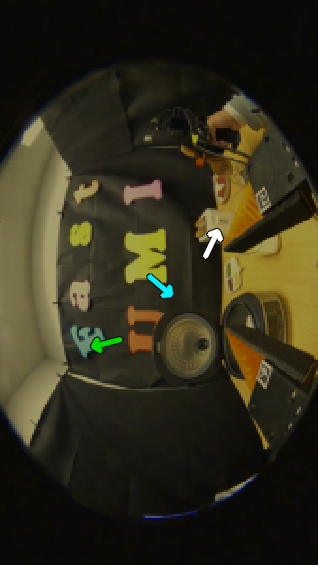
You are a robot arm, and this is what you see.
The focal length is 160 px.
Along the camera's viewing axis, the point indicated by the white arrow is 570 millimetres out.
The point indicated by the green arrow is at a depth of 1002 millimetres.
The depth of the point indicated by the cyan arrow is 951 millimetres.
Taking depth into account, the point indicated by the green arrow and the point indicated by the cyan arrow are 779 millimetres apart.
